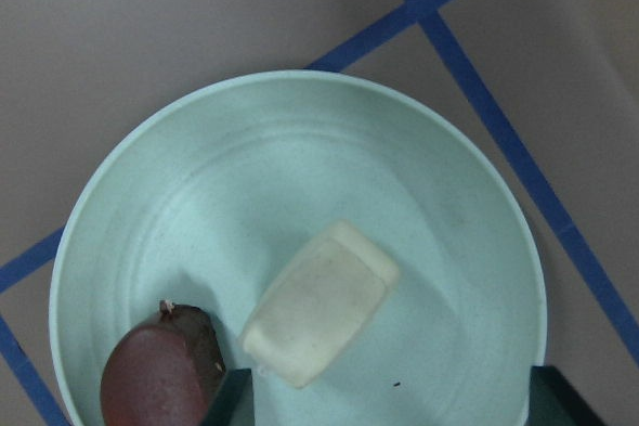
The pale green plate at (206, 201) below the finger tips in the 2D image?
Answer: no
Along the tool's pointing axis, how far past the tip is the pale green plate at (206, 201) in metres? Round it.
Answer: 0.07 metres
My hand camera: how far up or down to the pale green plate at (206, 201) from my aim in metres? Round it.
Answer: up: 0.05 metres
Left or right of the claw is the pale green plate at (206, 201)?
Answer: left
